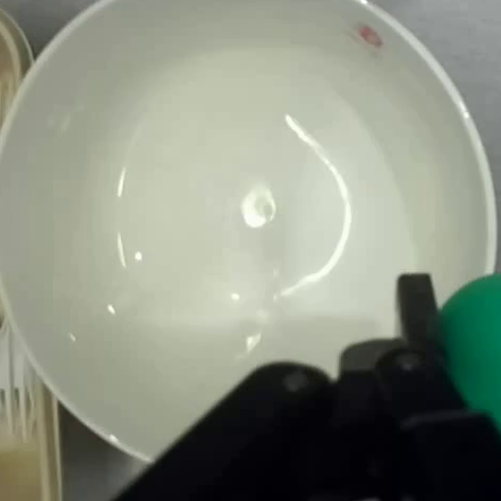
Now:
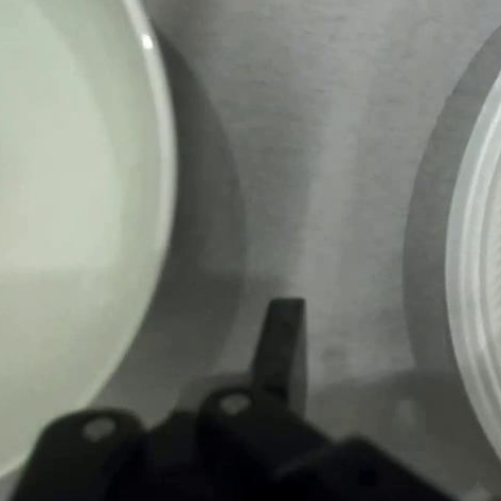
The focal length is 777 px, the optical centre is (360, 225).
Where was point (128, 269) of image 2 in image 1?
hidden
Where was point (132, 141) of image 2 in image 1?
[432, 217]
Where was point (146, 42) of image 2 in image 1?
[482, 156]
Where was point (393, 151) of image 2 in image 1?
out of view
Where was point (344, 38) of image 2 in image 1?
out of view
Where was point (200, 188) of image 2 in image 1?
hidden
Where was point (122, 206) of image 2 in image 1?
[416, 263]
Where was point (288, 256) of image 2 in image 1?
out of view
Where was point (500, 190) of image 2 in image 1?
out of view
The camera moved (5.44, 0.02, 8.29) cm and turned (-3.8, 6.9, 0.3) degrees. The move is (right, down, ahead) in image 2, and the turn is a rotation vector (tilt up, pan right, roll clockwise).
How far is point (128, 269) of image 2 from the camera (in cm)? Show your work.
Match in image 1: hidden, so can't triangulate
Estimated depth ≈ 20.4 cm
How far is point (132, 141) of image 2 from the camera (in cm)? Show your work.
Match in image 1: (432, 217)
Lens distortion: small
Corrected for the turn = (432, 217) rotated by (3.8, -6.9, -0.3) degrees = (338, 165)
Disparity in x = 338 − 132 = 206 px
Pixels from centre = 338 − 360 = -22 px
Depth = (focal length × move right − pixels from centre × move ahead) / disparity = (777 × 5.44 − (-22) × 8.29) / 206 = (4226.88 − (-182.38)) / 206 = 4409.26 / 206 = 21.4 cm
